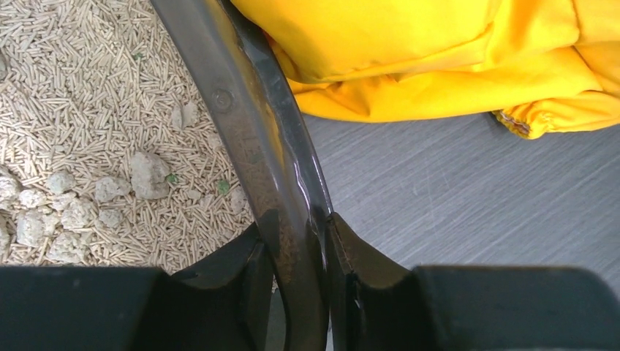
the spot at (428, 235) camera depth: 24 centimeters
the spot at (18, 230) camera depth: 17 centimeters
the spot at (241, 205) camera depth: 20 centimeters
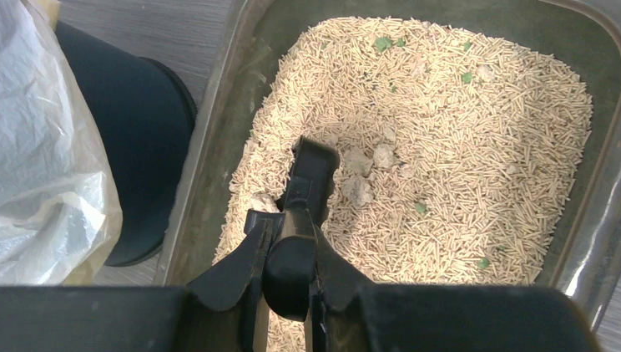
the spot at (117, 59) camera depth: 30 centimeters
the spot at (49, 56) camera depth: 19 centimeters
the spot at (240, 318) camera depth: 6 centimeters
